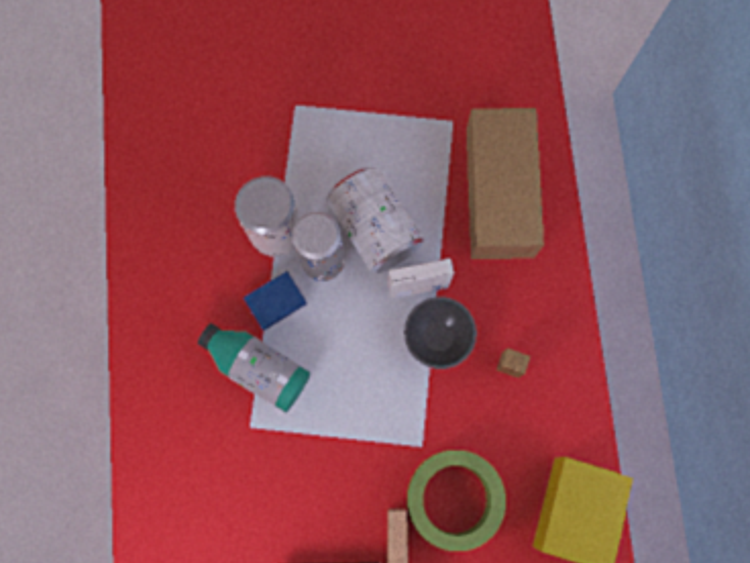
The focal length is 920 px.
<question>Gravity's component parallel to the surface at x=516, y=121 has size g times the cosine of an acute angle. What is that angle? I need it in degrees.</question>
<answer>90 degrees</answer>
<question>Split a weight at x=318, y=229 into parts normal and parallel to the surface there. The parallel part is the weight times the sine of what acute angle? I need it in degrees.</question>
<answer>1 degree</answer>
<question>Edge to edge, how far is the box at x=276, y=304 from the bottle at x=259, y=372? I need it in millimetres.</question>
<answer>14 mm</answer>
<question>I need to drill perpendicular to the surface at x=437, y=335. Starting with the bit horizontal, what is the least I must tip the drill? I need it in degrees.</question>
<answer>89 degrees</answer>
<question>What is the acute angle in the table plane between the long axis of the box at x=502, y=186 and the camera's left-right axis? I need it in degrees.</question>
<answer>89 degrees</answer>
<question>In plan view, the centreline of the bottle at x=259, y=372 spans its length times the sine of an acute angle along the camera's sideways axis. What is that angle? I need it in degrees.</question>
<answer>57 degrees</answer>
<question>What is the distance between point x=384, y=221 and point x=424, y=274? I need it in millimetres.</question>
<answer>82 mm</answer>
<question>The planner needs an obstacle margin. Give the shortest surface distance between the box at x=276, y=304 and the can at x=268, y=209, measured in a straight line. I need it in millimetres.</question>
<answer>23 mm</answer>
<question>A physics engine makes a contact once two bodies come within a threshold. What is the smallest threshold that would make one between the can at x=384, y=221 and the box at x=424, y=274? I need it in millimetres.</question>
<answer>15 mm</answer>
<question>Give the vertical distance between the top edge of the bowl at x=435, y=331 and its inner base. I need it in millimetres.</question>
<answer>32 mm</answer>
